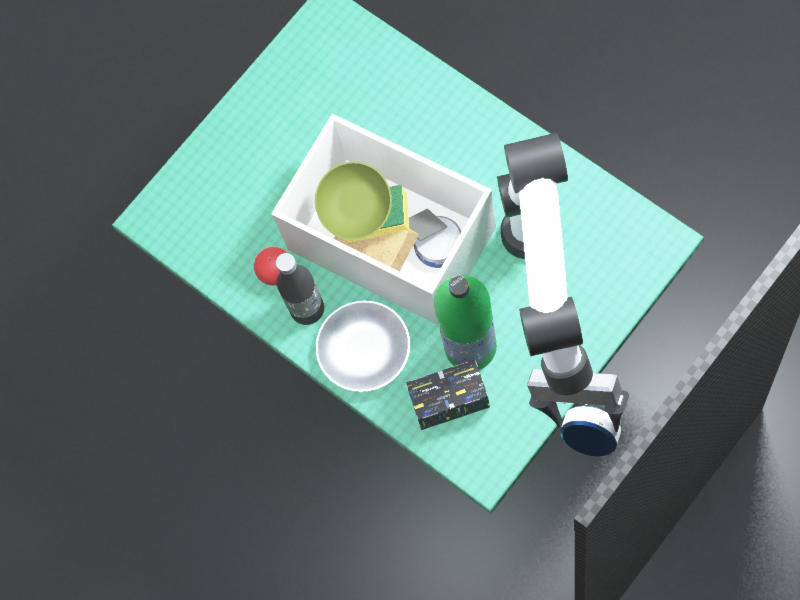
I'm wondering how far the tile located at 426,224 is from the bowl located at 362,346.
23 cm
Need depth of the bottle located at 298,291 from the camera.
278 cm
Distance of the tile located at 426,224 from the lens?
291 cm
